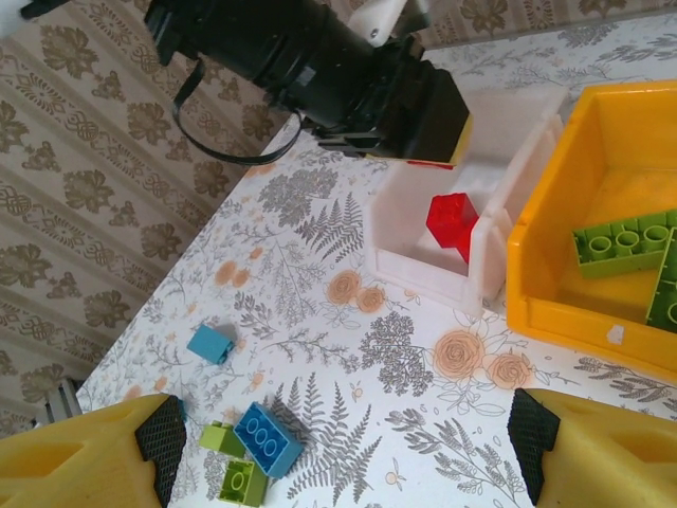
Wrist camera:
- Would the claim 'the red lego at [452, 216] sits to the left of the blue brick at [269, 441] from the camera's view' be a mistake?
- yes
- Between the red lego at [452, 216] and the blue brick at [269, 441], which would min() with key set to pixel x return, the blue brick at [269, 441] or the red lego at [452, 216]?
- the blue brick
